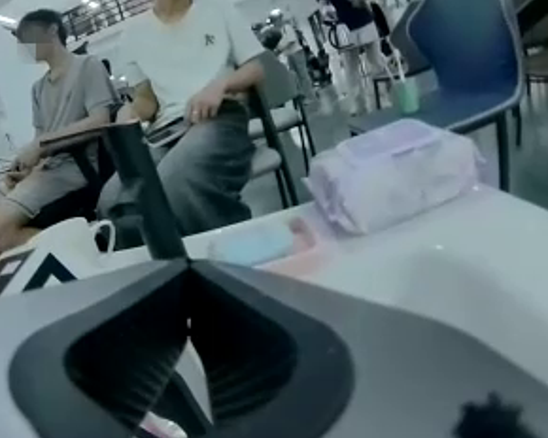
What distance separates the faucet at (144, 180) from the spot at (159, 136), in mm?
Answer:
About 519 millimetres, straight-line.
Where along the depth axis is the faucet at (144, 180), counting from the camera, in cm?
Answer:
Its depth is about 26.6 centimetres.
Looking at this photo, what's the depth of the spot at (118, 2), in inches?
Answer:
That's 160.4 inches.
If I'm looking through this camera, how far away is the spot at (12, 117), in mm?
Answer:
Roughly 2228 millimetres.
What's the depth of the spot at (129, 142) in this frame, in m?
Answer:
0.245 metres or so.
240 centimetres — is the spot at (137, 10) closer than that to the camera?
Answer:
No.
